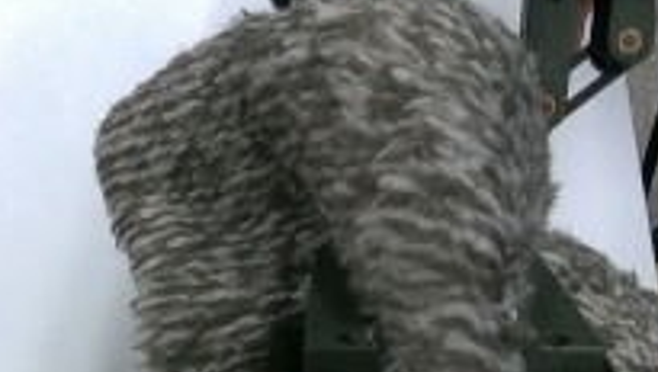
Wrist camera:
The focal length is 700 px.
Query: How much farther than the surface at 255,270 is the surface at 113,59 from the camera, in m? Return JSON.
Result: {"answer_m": 0.232}
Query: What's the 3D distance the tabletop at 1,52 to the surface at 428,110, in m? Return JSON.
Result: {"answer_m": 0.300}
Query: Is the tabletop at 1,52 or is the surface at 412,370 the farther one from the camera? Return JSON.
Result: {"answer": "tabletop at 1,52"}
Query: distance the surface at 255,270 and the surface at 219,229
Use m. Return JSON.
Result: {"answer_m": 0.008}
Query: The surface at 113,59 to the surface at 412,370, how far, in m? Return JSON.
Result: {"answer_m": 0.290}
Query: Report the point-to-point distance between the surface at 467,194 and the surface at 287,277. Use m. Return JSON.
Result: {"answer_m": 0.031}
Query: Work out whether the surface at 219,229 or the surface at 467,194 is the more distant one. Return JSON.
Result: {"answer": "surface at 219,229"}
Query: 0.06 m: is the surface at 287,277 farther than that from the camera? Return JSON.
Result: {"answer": true}
